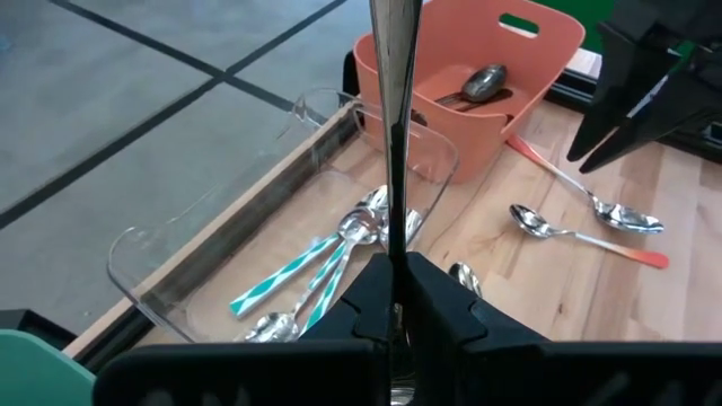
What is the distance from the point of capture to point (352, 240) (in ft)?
1.181

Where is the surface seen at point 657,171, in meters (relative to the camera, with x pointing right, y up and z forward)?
(0.375, 0.045, 0.463)

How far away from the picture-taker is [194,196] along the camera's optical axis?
1440 millimetres

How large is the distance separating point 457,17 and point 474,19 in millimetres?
27

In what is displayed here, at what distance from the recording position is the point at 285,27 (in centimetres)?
227.3

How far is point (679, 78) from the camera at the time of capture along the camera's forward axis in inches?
6.39

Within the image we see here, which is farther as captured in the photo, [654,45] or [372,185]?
[372,185]

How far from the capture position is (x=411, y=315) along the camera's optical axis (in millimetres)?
89

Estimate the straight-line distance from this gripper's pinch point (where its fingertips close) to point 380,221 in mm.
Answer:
268

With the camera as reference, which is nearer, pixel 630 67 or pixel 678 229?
pixel 630 67

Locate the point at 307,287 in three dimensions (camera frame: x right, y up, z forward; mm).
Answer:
(-53, -74, 340)

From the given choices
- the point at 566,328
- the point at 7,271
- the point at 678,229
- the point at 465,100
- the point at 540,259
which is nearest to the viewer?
the point at 566,328

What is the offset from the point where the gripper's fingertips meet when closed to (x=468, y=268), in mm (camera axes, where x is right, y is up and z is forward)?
(87, -39, 231)

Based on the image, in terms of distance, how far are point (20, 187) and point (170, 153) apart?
1.863 ft

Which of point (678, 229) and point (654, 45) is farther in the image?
point (678, 229)

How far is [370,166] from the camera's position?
0.447 m

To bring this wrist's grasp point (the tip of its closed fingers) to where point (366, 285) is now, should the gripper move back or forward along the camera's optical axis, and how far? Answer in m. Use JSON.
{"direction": "back", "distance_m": 0.028}

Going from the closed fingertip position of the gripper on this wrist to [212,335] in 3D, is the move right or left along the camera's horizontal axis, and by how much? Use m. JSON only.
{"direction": "left", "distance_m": 0.142}

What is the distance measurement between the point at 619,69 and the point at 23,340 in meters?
0.351

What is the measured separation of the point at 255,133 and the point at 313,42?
0.846 metres

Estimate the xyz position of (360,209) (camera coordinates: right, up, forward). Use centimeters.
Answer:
(-0.4, -0.2, 38.9)

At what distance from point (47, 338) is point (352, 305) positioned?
0.813m

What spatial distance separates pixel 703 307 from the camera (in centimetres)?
35.0

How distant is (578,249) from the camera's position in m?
0.386

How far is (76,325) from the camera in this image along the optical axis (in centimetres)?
112.3

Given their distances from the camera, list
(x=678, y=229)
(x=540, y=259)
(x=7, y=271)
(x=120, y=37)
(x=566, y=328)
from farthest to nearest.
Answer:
(x=120, y=37), (x=7, y=271), (x=678, y=229), (x=540, y=259), (x=566, y=328)

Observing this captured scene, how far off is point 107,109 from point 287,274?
6.228 feet
